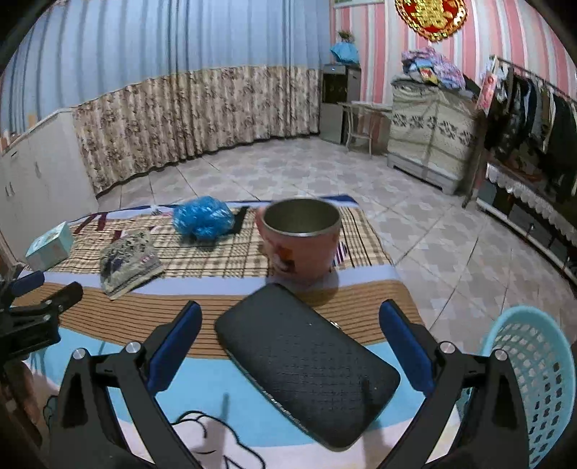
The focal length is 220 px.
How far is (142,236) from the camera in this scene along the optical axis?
10.97 inches

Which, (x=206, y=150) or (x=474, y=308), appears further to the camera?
(x=206, y=150)

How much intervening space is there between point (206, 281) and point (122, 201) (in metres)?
1.795

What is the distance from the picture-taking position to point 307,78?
224.1 cm

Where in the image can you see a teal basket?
(534,375)

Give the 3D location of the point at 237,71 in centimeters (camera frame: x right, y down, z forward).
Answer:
(-54.3, -173.4, 182.3)

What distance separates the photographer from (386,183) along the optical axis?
1610 mm

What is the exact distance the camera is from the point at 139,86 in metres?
1.324

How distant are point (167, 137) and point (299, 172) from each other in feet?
4.455

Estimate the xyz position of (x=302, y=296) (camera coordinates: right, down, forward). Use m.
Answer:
(0.013, 0.060, 0.222)

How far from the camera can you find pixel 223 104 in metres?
1.968

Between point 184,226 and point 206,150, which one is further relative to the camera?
point 206,150

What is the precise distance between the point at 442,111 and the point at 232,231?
6.140ft

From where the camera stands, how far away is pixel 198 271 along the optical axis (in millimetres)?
246

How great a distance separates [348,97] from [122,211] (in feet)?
8.506

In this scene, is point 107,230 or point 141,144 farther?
point 141,144

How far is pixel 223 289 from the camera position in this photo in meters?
0.228

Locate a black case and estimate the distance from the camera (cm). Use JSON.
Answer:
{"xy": [307, 364], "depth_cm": 14.8}

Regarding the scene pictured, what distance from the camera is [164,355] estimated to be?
0.065 metres
